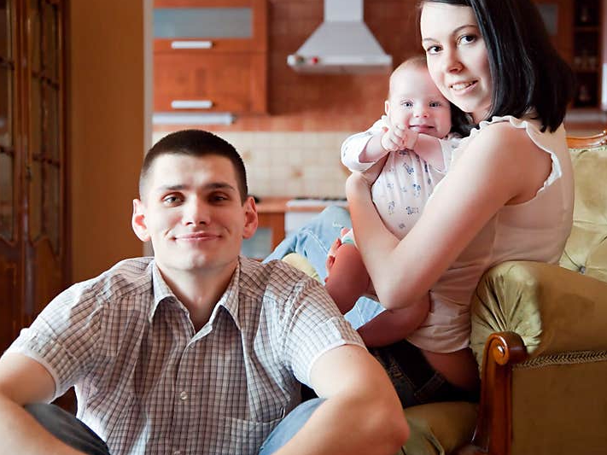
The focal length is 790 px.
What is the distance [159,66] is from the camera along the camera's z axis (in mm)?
5963

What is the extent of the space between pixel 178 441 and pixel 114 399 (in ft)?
0.40

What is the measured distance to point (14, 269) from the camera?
11.4 ft

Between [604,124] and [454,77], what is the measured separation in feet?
16.1

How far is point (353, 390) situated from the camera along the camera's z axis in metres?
1.10

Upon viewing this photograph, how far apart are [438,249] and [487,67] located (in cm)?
35

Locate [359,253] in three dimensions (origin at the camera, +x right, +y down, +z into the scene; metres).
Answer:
(0.11, 0.05, 1.51)

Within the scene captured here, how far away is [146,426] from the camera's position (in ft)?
4.17

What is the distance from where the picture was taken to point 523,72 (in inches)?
54.6

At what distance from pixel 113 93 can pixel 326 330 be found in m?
3.56

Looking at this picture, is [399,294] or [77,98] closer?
[399,294]

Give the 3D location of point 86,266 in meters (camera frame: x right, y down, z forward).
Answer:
(-1.22, 0.22, 4.51)

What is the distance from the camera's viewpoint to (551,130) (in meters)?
1.41

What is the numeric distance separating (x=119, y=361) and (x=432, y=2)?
84cm

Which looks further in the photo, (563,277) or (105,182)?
(105,182)

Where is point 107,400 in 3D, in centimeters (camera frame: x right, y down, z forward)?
(-31, 28, 128)

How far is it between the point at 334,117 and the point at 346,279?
4850mm

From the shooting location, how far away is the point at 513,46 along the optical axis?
1380 millimetres

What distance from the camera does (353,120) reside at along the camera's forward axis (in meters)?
6.26

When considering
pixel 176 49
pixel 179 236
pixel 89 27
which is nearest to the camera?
pixel 179 236

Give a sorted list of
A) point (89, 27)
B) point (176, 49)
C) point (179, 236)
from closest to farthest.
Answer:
point (179, 236) < point (89, 27) < point (176, 49)

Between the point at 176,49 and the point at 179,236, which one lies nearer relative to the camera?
the point at 179,236

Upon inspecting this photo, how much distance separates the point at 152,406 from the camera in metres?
1.28
